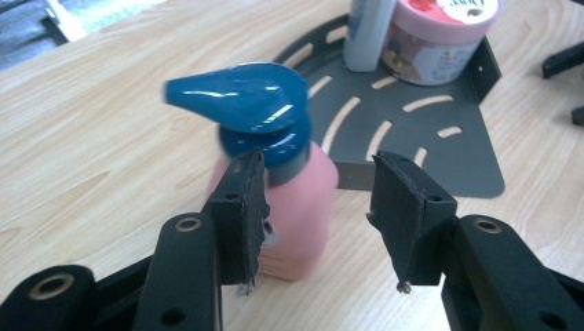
What's the distance to the jar seen at (440, 35) from the camera position? Answer: Approximately 25.6 cm
What's the distance to the white bottle seen at (368, 32) from the camera position? Answer: Approximately 27.0 cm
What's the distance to the surface at (409, 76) from the camera position? Answer: Approximately 30.1 cm
